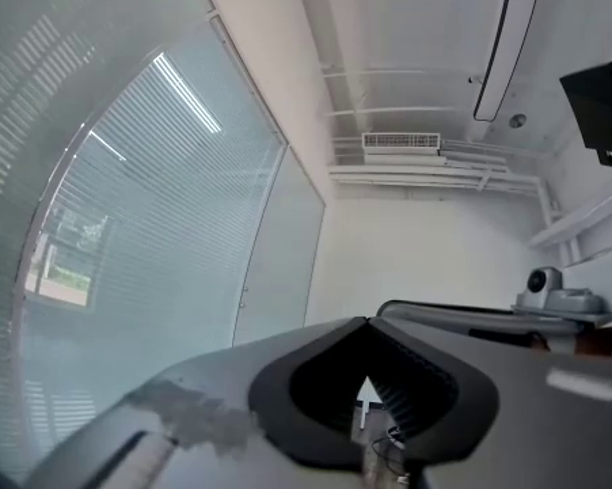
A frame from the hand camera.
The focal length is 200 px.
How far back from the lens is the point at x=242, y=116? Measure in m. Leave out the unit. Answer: 1.187
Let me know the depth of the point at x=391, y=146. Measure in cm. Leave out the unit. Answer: 210.0
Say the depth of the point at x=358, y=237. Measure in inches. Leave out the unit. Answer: 108.9
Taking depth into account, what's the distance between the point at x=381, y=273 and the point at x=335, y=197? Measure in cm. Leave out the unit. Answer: 131.8
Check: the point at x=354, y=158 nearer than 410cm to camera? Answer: yep
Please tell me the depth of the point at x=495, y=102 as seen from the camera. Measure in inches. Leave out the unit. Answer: 38.3
